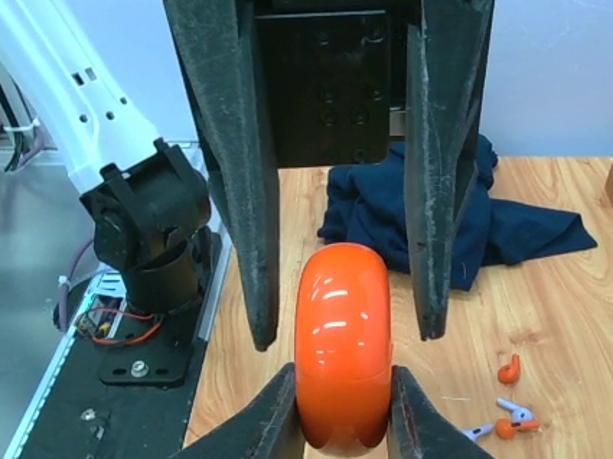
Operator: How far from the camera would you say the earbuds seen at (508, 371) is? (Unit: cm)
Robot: ~46.6 cm
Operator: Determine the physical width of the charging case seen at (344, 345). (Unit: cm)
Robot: ~2.0 cm
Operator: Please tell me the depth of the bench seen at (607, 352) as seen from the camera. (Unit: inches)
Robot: ~19.4 in
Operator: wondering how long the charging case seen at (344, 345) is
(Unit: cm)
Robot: ~4.6 cm
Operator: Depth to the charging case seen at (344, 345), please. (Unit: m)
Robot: ~0.111 m
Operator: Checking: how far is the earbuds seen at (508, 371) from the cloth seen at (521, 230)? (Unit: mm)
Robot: ~178 mm
